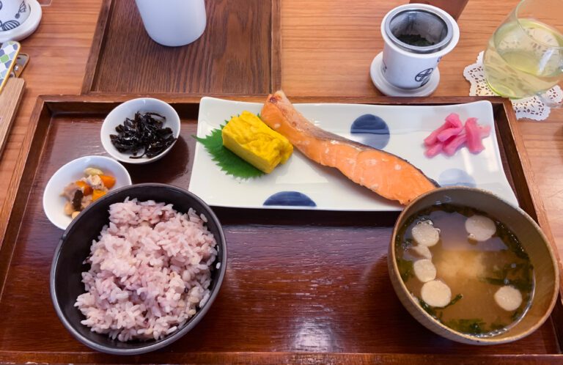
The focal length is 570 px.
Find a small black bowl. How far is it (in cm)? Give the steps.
Pixel: (81, 251)
Opposite edges: (58, 315), (201, 201)
Size in the image = √((201 − 58)² + (315 − 201)²) = 183 px
Actual size ≈ 12.5 cm
Distance = focal length × actual size ÷ size in the image = 570 × 12.5 ÷ 183 = 38.9 cm
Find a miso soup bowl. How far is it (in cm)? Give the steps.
Pixel: (526, 240)
Opposite edges: (403, 211), (554, 303)
Size in the image = √((554 − 403)² + (303 − 211)²) = 177 px
Actual size ≈ 11.7 cm
Distance = focal length × actual size ÷ size in the image = 570 × 11.7 ÷ 177 = 37.7 cm
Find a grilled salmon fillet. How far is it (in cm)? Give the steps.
Pixel: (347, 154)
Opposite edges: (262, 108), (421, 193)
Size in the image = √((421 − 262)² + (193 − 108)²) = 180 px
Actual size ≈ 14.7 cm
Distance = focal length × actual size ÷ size in the image = 570 × 14.7 ÷ 180 = 46.5 cm
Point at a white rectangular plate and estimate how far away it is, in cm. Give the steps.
Pixel: (332, 179)
Opposite edges: (191, 172), (497, 148)
Size in the image = √((497 − 191)² + (172 − 148)²) = 307 px
Actual size ≈ 25.2 cm
Distance = focal length × actual size ÷ size in the image = 570 × 25.2 ÷ 307 = 46.8 cm
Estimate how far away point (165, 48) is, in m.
0.559
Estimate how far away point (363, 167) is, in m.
0.455
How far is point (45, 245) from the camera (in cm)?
43.4
